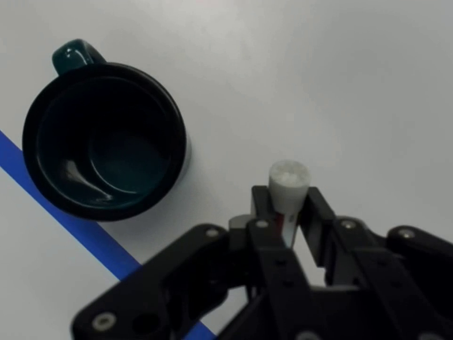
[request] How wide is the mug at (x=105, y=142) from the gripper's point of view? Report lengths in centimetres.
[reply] roughly 10.4 centimetres
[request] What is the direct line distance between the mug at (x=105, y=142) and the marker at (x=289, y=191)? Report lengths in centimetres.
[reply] Somewhere around 19.9 centimetres.
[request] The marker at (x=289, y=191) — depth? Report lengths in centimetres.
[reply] Approximately 15.8 centimetres.
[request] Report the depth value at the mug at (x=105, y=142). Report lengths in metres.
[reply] It's 0.303 metres away.
